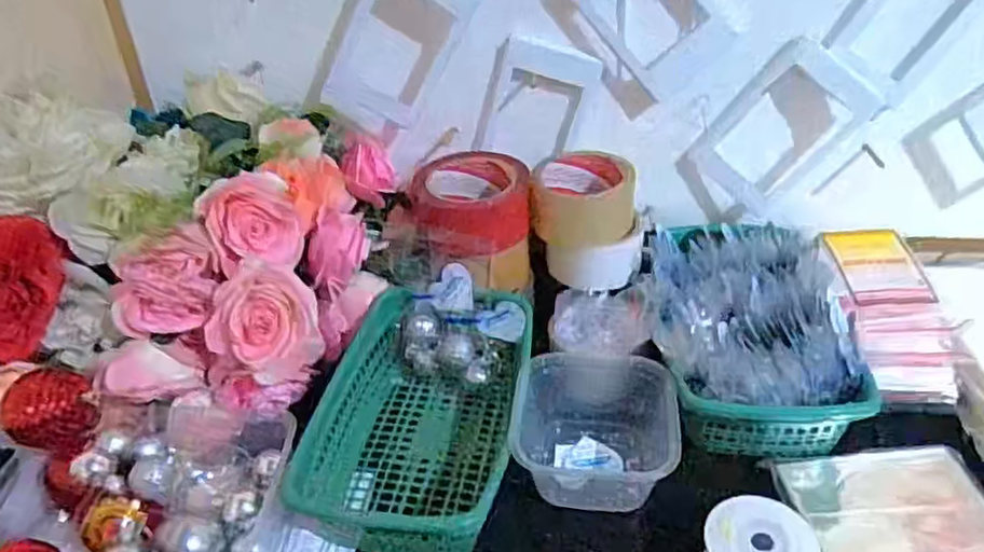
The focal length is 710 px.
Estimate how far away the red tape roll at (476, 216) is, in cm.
65.9
